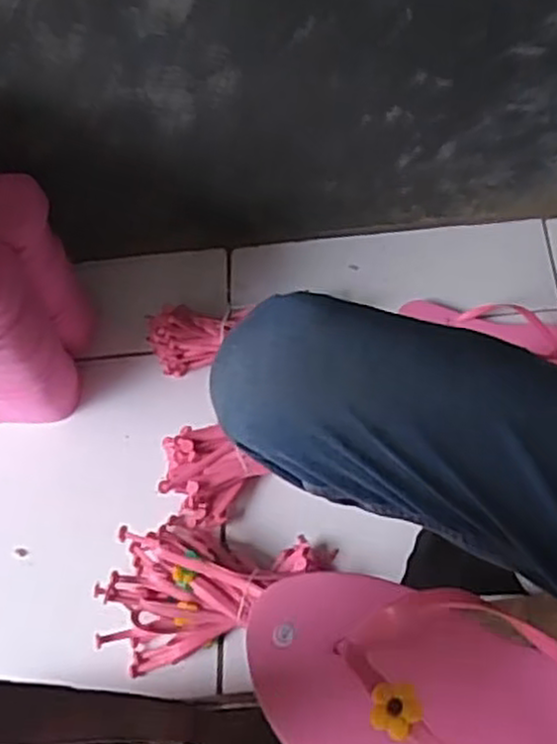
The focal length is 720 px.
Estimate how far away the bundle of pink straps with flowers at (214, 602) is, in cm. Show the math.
Edges: (129, 669), (334, 552)
Real size ~ 23.1 cm
Size in the image = sqrt((334 - 129)**2 + (669 - 552)**2) = 236 px
Depth = focal length * real size / size in the image = 720 * 23.1 / 236 = 70.5 cm
